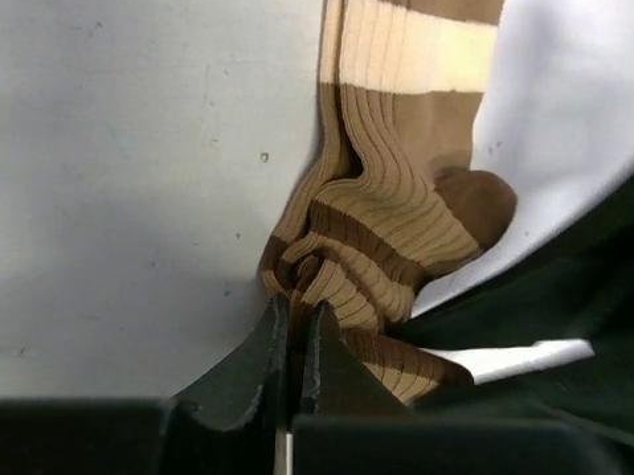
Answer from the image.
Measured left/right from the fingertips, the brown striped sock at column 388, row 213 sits one inch to the right.
